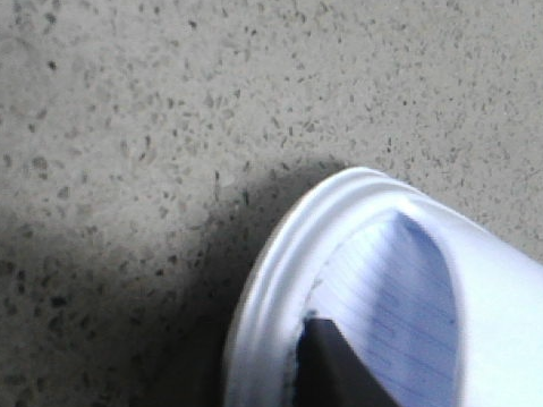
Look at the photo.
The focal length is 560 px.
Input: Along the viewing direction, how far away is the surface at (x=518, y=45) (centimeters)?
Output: 22.9 centimeters
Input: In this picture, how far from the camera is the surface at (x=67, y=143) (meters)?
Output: 0.110 meters
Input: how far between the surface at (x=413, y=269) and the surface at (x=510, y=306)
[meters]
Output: 0.023 meters
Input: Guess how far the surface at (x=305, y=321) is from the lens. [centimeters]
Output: 11.3 centimeters
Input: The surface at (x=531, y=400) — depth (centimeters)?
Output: 12.2 centimeters
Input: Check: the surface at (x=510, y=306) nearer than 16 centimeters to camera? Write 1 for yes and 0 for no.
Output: 1
